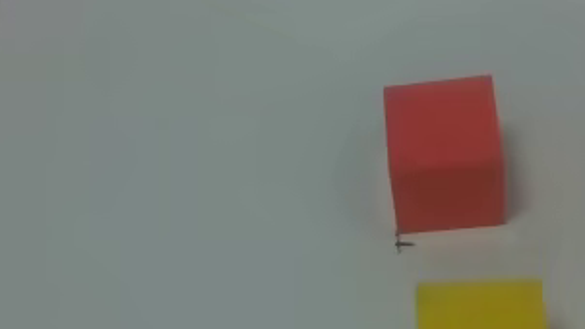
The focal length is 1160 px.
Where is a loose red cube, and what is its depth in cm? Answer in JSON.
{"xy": [448, 151], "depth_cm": 40.7}
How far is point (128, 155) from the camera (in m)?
0.48
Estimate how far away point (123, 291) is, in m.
0.44
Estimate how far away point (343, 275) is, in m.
0.43
